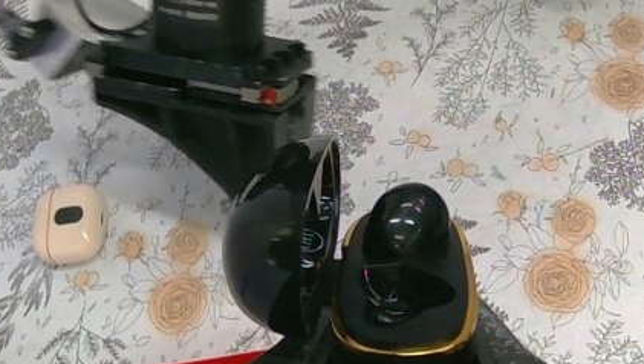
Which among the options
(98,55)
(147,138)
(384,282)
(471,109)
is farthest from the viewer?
(147,138)

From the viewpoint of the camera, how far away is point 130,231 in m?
0.461

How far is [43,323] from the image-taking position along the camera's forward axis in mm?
446

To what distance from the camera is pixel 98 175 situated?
48.6 cm

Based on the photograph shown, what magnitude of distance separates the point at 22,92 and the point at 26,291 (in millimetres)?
161

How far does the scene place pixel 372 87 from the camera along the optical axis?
0.466 m

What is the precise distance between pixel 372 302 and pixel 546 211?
0.316 metres

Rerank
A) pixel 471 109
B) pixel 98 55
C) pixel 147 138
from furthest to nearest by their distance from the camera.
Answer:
pixel 147 138 → pixel 471 109 → pixel 98 55

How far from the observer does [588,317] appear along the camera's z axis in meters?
0.364

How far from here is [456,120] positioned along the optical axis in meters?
0.440

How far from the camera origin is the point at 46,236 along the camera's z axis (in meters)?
0.446

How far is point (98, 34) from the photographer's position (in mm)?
368

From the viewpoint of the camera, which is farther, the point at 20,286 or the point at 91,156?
the point at 91,156

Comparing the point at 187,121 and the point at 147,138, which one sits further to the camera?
the point at 147,138

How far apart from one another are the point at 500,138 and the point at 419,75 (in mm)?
76

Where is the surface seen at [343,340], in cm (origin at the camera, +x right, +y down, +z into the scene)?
(0.4, 2.6, 10.8)

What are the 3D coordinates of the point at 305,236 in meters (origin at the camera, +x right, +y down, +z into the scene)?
(-0.002, 0.009, 0.103)

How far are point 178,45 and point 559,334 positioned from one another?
0.854 feet

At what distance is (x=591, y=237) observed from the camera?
384 mm

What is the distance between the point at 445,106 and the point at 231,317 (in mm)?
198

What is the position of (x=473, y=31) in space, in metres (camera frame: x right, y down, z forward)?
(0.109, -0.108, 0.468)

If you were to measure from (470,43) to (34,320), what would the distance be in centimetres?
34.7

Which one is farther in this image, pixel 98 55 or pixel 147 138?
pixel 147 138
